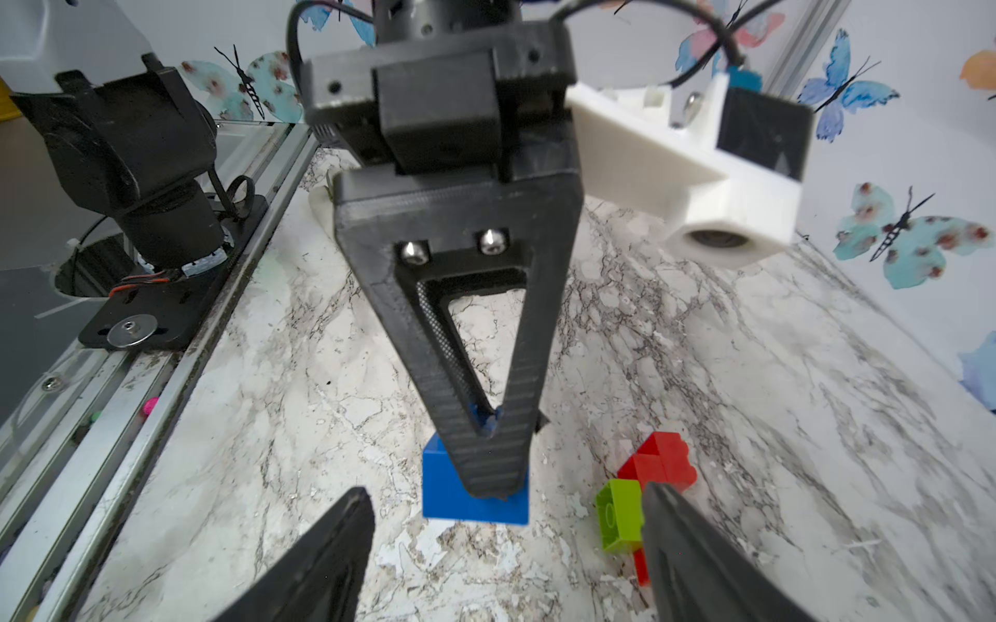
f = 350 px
What is the distance that the fingertips are from the lime green brick?
a: 637 mm b: 305 mm c: 70 mm d: 146 mm
Answer:
d
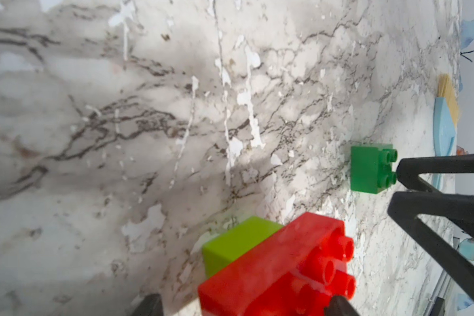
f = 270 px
What is the distance that the fingertips are from the lime green brick located at <223, 250> (millimeters)?
Answer:
19 mm
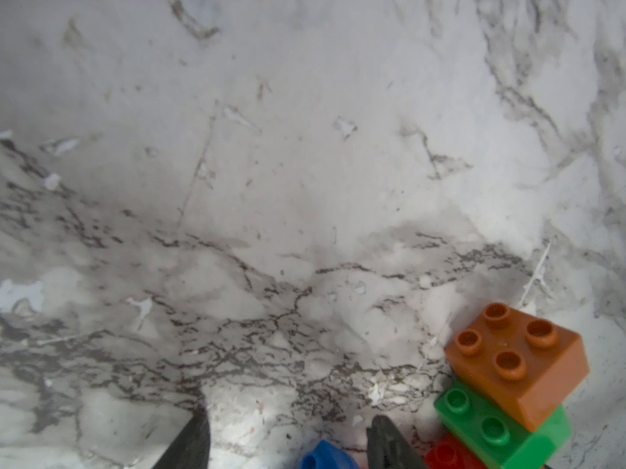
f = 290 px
What is the distance that the fingertips are from the orange brick located at <519, 360>?
a: 42 mm b: 83 mm c: 21 mm d: 164 mm
Answer:
b
